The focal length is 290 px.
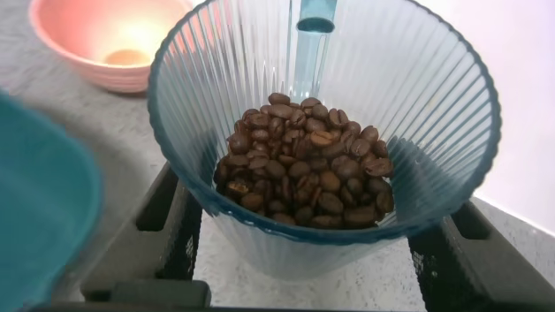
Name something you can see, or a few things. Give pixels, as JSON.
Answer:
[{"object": "beans", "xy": [303, 169]}, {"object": "cup", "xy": [419, 94]}]

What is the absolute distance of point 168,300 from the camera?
2.38 inches

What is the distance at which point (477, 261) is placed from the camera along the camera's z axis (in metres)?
0.073

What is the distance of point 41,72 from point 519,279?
42.5 cm

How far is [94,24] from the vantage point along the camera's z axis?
329mm

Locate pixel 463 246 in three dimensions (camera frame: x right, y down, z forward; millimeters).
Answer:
(51, 25, 78)

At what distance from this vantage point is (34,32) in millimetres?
341

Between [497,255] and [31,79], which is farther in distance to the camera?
[31,79]

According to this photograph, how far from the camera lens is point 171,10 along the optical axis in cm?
34.0

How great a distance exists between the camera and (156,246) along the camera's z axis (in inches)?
2.93

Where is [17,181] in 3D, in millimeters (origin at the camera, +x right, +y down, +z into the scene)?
(-229, 22, 247)

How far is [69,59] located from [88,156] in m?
0.117

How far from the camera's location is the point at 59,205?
24.4cm

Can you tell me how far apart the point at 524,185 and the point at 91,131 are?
536mm

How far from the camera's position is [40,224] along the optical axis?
237mm

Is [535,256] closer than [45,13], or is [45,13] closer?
[45,13]

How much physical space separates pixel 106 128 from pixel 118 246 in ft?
0.917
